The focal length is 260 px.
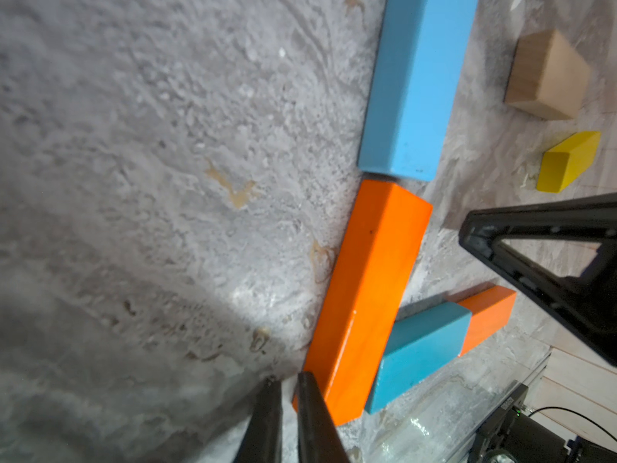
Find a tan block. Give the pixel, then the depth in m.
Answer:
(546,75), 0.140 m

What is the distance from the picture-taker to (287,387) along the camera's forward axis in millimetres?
99

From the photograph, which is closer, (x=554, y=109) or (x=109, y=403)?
(x=109, y=403)

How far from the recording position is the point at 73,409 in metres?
0.055

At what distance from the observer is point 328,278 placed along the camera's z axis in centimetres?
9.9

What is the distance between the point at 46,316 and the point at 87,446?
3.5 centimetres

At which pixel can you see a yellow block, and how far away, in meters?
(568, 162), 0.209 meters

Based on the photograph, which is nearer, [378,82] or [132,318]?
[132,318]

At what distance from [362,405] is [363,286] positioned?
0.175 ft

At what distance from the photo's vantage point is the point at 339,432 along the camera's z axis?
0.131 meters

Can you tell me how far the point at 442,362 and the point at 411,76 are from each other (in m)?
0.140

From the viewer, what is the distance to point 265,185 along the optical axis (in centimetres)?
7.3

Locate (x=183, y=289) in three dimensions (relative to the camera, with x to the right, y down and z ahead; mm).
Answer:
(-33, 14, 65)

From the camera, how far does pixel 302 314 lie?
0.310 feet

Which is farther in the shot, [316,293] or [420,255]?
[420,255]

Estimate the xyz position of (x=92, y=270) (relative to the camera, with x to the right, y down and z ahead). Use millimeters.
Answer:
(-46, 8, 52)

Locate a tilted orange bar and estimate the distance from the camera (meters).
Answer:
(367,296), 0.092 meters

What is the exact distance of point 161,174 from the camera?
0.184ft

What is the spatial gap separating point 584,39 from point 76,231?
32.0cm

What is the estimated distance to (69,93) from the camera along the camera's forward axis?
0.044 metres
